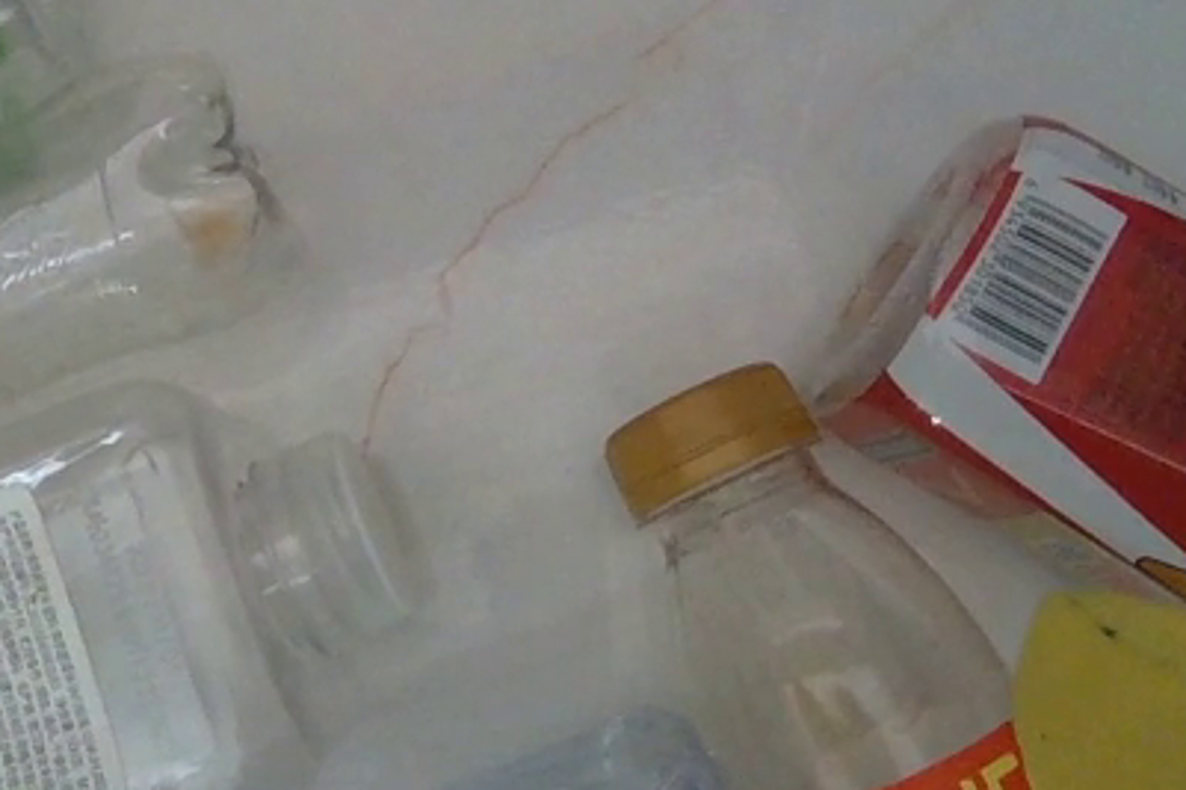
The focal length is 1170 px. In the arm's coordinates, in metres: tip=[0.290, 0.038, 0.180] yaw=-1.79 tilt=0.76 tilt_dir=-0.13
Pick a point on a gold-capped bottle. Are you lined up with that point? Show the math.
Gold-capped bottle: at (788, 610)
Spot straight below the gripper: (502, 599)
Error right in the picture ≈ 0.054 m
Error up in the picture ≈ -0.001 m
Picture right, in the arm's axes = (cos(yaw), sin(yaw)) = (cos(-1.79), sin(-1.79)) = (-0.217, -0.976)
Picture up, in the arm's axes = (-sin(yaw), cos(yaw)) = (0.976, -0.217)
Move = error right × picture right + error up × picture up = 0.054 × (-0.217, -0.976) + (-0.001) × (0.976, -0.217) = (-0.013, -0.052) m
Goal = tip + move = (0.290, 0.038) + (-0.013, -0.052) = (0.277, -0.014) m
Length of the move = √((-0.013)² + (-0.052)²) = 0.054 m
Lined up (within 0.02 m)? 0.054 ≥ 0.02, so no
